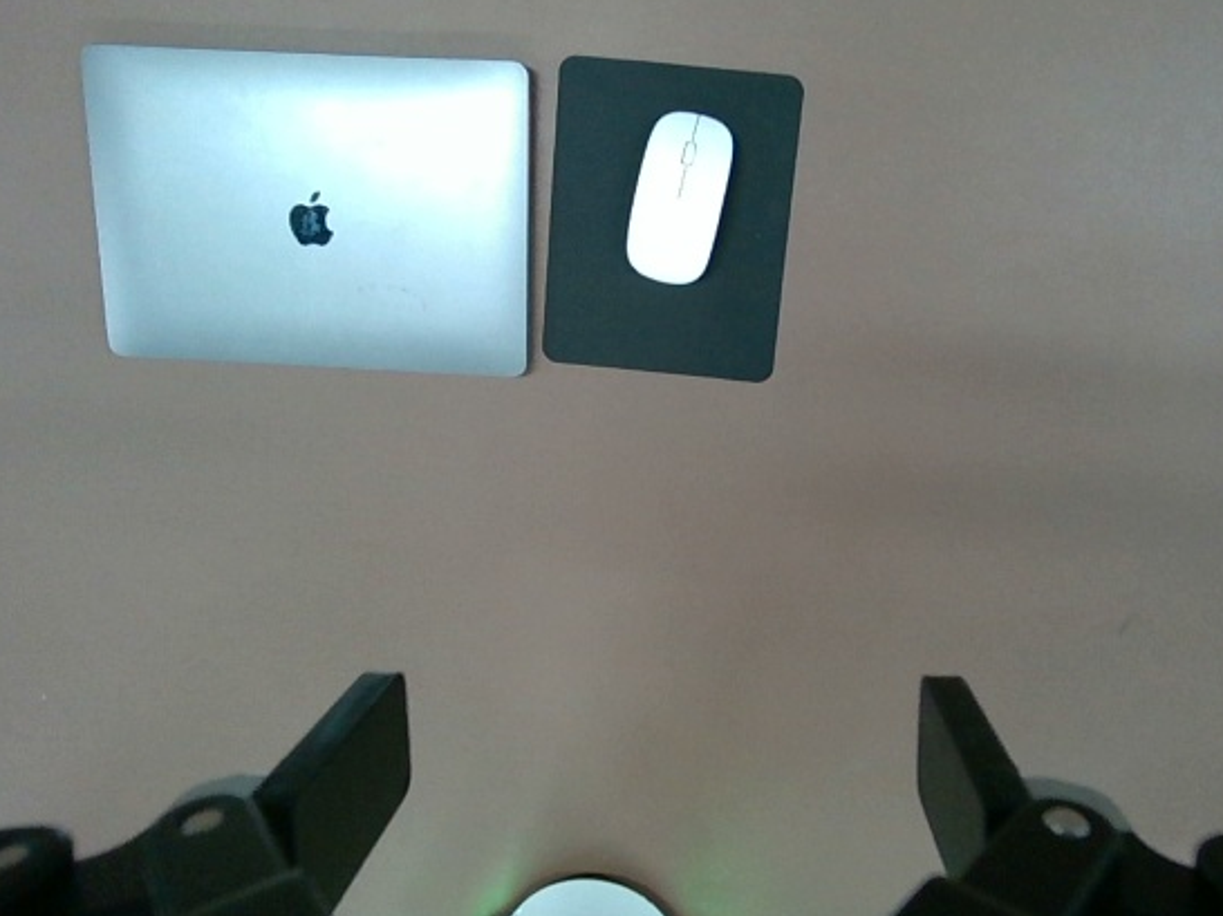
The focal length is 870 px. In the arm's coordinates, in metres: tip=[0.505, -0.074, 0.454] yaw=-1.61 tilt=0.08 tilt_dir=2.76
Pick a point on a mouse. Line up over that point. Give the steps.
Mouse: pixel (677, 204)
Where the gripper would land: (720, 374)
Offset right in the picture ≈ -0.026 m
Offset up in the picture ≈ 0.118 m
Picture right, in the arm's axes = (cos(yaw), sin(yaw)) = (cos(-1.61), sin(-1.61)) = (-0.039, -0.999)
Picture up, in the arm's axes = (-sin(yaw), cos(yaw)) = (0.999, -0.039)
Move = offset right * picture right + offset up * picture up = -0.026 * (-0.039, -0.999) + 0.118 * (0.999, -0.039) = (0.119, 0.021) m
New position = tip + move = (0.505, -0.074) + (0.119, 0.021) = (0.624, -0.053) m
Distance to move = sqrt(0.119^2 + 0.021^2) = 0.121 m
Already lined up (within 0.02 m)? 0.121 >= 0.02, so no
